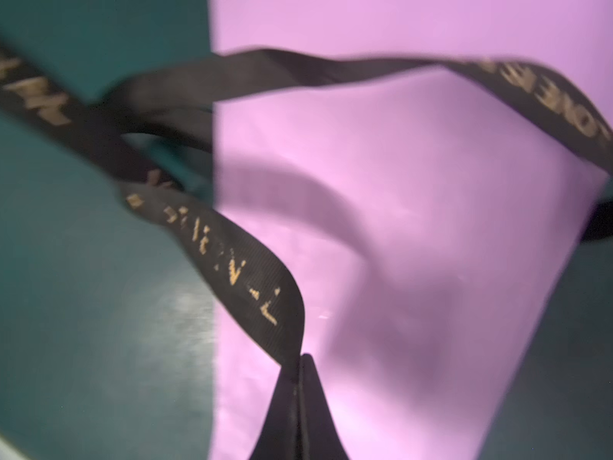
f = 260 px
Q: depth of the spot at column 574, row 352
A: 15.8 cm
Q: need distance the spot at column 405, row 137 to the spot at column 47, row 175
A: 25.5 cm
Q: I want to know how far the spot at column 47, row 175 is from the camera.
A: 18.8 cm
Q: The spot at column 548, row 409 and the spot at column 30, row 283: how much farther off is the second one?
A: 2.8 cm
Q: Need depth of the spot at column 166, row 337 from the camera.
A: 17.6 cm
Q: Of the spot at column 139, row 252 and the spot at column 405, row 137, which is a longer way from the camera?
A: the spot at column 139, row 252
